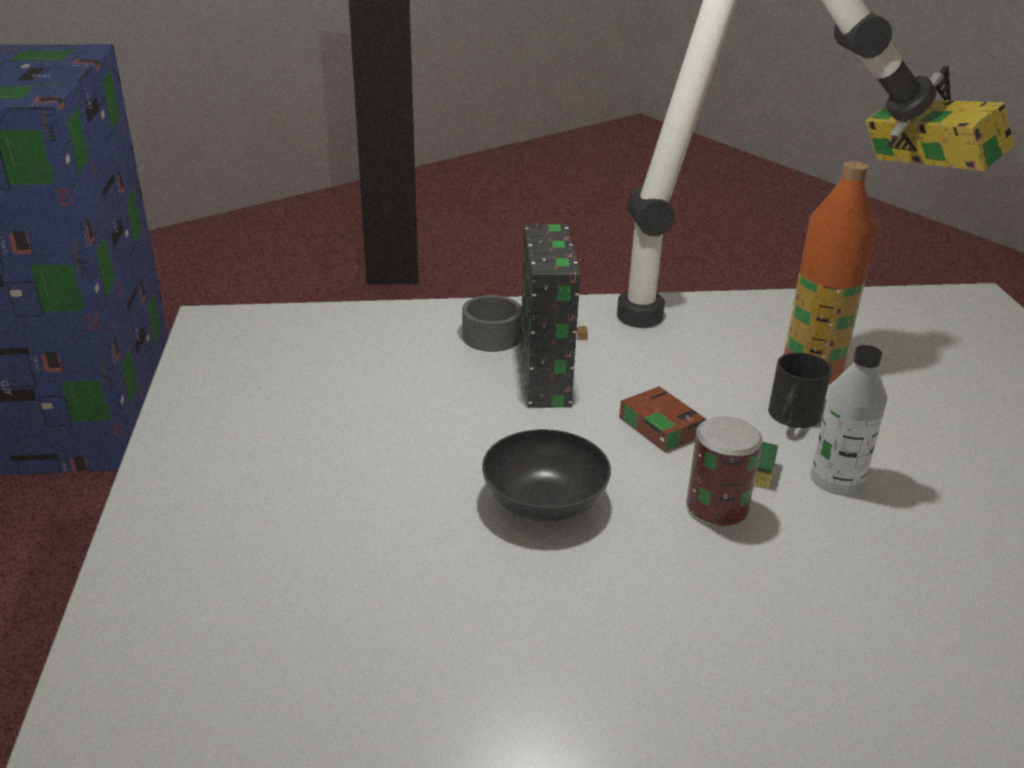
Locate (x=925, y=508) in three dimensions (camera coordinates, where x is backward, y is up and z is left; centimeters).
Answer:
(-118.8, -14.9, -49.6)

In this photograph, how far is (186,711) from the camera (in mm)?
915

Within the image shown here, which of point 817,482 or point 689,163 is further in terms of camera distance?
point 689,163

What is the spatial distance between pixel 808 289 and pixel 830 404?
0.25 m

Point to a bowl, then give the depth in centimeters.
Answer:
(546,474), 121.8 centimeters

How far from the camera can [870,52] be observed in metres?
1.37

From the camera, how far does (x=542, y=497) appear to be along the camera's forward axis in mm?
1183

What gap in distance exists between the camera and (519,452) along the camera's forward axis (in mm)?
1219

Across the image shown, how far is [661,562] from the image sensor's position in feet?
3.60

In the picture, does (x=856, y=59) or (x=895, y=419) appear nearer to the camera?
(x=895, y=419)

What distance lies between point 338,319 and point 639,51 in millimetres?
3385

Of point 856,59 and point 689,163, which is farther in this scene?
point 689,163

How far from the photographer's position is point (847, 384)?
3.755ft

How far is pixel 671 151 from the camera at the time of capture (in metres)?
1.41

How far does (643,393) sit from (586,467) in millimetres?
180

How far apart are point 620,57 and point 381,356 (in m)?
3.38

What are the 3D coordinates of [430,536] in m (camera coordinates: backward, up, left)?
(-1.126, -0.173, 0.093)

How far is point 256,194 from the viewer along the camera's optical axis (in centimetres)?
362.8

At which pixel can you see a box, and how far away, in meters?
[947, 135], 1.429 meters
